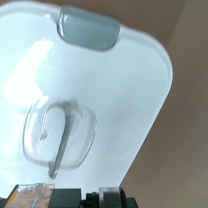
Operator: Not the pixel distance, the real one: how far is the point at <192, 207> from the box at <69, 104>?
Robot: approx. 0.558 metres
Operator: Looking from the camera, how much further away is the point at <184, 129> than the point at <6, 101>?
Robot: approx. 0.235 metres
Operator: Can you measure the point at <159, 85> to the point at <195, 164>?
Robot: approx. 0.366 metres
